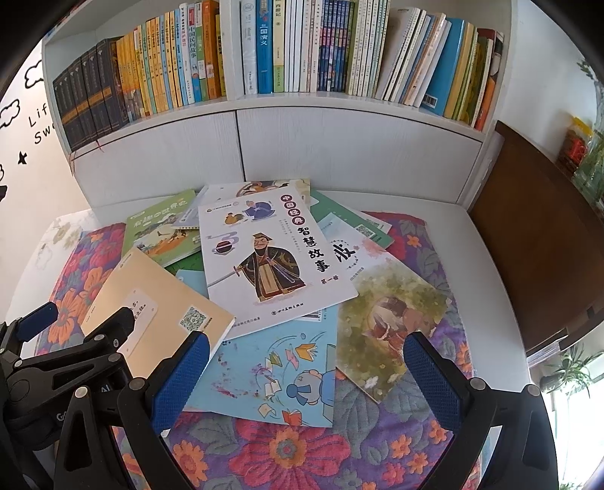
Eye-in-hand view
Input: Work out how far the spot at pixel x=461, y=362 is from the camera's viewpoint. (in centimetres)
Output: I'd estimate 21.9 centimetres.
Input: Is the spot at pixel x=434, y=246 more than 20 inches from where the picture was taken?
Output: No
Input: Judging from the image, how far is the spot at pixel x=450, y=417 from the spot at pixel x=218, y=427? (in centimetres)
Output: Estimated: 22.0 centimetres.
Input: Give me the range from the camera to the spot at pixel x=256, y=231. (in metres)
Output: Approximately 0.312 metres.
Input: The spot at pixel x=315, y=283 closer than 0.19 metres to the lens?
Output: No
